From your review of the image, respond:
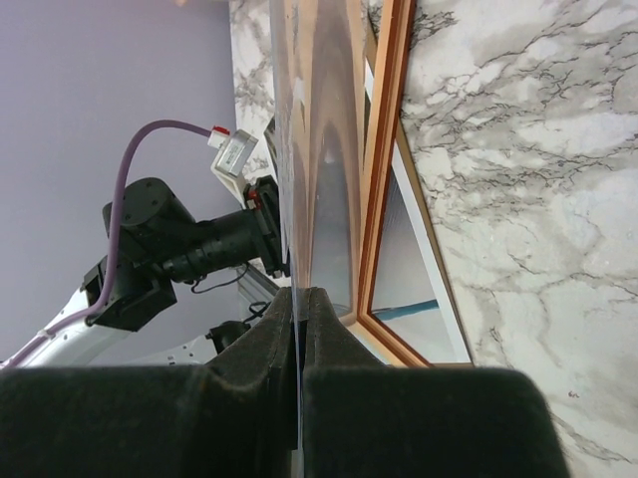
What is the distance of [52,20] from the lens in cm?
65.2

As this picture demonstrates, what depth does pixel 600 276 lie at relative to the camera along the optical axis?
0.254 metres

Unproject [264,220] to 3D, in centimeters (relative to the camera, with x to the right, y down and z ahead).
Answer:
(-5.9, -2.1, 40.6)

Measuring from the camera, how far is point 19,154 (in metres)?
0.672

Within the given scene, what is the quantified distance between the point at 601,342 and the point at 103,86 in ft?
2.691

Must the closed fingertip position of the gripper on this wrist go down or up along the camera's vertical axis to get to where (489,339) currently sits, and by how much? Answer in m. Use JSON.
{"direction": "down", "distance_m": 0.066}

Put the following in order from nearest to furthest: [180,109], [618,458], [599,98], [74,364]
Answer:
[599,98] < [618,458] < [74,364] < [180,109]

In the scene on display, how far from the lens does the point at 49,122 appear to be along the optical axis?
2.239 feet

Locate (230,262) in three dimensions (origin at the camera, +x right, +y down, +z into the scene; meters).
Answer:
(-0.099, 0.023, 0.427)

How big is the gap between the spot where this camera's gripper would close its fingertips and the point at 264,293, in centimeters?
66.7

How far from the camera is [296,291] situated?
0.424 ft

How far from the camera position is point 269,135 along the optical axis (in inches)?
25.16

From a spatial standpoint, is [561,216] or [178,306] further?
[178,306]

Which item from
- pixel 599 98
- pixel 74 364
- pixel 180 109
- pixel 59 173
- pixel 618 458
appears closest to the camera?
pixel 599 98

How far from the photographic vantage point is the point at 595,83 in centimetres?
23.9

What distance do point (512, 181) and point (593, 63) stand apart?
0.090 meters

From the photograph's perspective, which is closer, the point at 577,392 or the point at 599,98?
the point at 599,98

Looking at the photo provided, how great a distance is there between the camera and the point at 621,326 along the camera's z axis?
248mm

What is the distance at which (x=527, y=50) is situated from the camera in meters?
0.270

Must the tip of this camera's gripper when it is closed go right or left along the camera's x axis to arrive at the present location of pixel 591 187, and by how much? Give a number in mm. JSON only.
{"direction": "right", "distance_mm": 180}

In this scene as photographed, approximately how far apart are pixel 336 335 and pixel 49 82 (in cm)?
80.4

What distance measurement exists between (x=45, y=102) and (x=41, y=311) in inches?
15.33

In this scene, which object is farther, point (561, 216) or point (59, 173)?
point (59, 173)

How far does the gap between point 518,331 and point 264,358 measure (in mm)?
292

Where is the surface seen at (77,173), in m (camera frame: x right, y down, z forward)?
(-0.456, -0.126, 0.723)

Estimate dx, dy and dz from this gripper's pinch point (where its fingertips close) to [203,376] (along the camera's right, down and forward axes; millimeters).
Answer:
(-5, -7, -112)

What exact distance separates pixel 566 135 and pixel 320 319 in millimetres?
242
